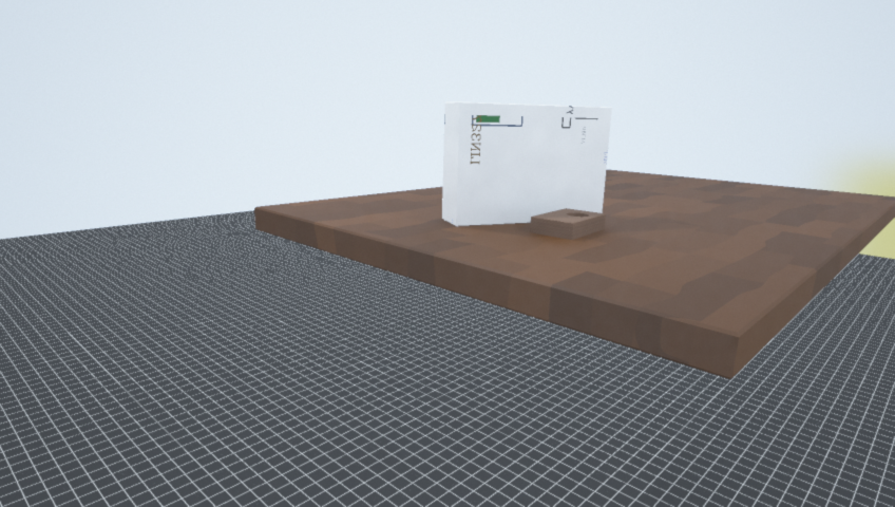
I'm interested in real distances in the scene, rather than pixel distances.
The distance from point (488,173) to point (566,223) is 10.5 centimeters.
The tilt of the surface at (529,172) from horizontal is 90°.
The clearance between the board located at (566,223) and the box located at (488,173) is 0.7 centimeters.
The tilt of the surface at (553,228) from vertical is 0°.
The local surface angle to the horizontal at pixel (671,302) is 0°.
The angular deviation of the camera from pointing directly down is 76°.
